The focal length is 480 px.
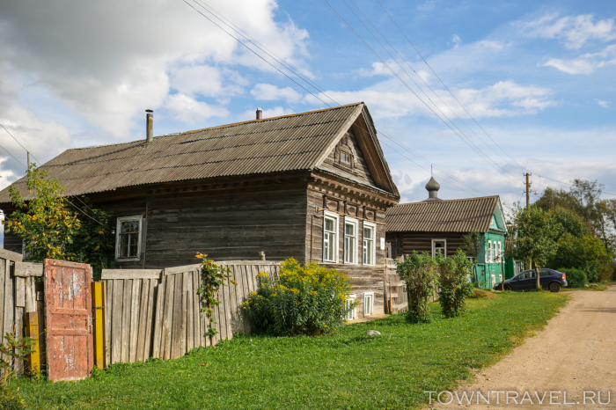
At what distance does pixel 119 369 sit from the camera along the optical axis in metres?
7.73

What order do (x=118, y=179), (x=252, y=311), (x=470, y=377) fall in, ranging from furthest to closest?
(x=118, y=179), (x=252, y=311), (x=470, y=377)

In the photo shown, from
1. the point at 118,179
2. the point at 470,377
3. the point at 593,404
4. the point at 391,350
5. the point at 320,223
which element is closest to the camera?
the point at 593,404

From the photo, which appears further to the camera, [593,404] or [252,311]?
[252,311]

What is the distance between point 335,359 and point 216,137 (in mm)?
13040

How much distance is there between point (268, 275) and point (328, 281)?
1.54m

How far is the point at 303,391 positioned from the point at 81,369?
11.7 ft

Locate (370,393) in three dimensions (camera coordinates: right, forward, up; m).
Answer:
(0.82, 6.18, -2.45)

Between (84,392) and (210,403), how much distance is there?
1866 millimetres

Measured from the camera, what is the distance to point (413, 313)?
45.3 feet

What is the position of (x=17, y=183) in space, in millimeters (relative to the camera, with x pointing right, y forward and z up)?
(-13232, 21688, 981)

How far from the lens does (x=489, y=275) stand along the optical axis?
109ft

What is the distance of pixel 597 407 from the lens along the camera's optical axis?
5.75 metres

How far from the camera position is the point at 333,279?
12.1 meters

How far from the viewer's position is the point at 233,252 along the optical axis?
50.0 ft

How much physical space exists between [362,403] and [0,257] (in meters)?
5.25

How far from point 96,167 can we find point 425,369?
58.2ft

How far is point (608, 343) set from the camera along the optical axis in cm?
1033

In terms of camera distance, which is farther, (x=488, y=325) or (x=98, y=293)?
(x=488, y=325)

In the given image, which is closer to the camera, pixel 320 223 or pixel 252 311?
pixel 252 311

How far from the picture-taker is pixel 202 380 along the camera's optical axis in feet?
23.5

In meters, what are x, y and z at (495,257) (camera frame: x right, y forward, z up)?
(13.55, 34.53, -3.79)

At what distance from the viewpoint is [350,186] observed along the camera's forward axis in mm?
16453
